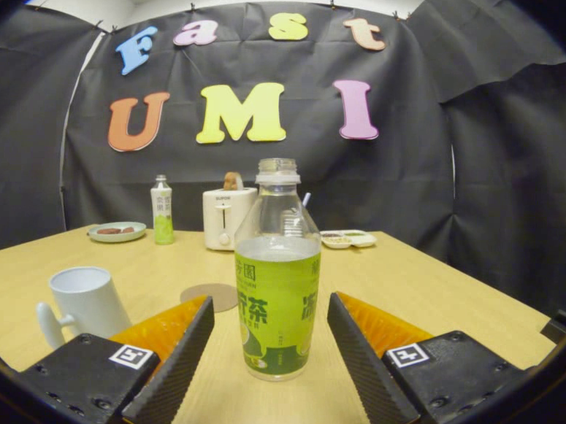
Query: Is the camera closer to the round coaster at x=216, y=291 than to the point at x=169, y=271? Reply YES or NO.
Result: YES
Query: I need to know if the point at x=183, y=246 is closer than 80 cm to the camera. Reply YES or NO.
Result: YES
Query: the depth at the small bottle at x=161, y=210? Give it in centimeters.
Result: 58.5 cm
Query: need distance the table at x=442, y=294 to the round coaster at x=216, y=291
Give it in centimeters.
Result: 36.4 cm
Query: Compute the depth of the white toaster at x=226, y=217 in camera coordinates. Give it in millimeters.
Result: 537 mm
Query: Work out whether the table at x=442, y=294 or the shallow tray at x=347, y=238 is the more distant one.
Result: The shallow tray
